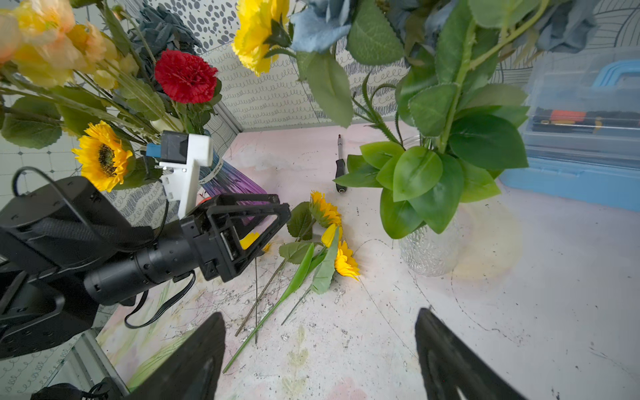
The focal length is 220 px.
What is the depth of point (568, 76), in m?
0.299
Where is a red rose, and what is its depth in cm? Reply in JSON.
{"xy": [185, 77], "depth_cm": 28.1}
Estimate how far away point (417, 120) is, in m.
0.146
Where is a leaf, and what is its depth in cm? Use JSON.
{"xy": [485, 140], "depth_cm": 16.7}
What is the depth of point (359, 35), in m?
0.127
